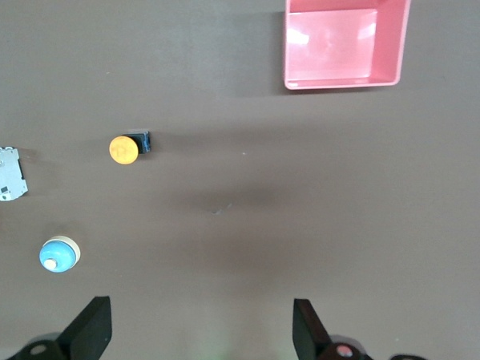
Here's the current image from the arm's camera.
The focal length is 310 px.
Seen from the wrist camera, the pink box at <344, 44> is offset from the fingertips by 18 centimetres right.
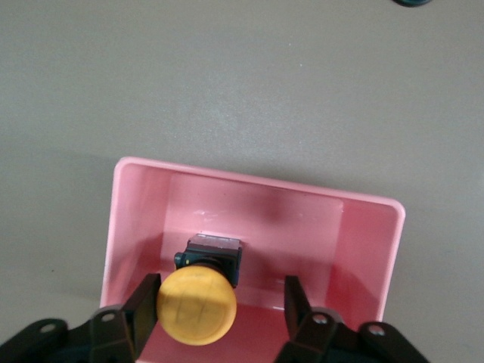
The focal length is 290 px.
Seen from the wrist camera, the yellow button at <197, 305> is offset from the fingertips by 1 centimetre left.
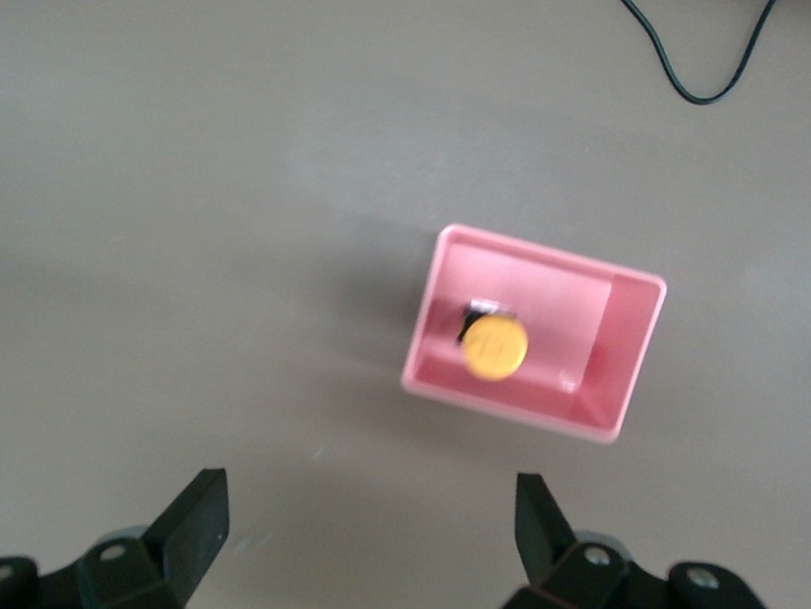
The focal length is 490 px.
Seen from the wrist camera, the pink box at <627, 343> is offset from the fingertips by 16 centimetres right.
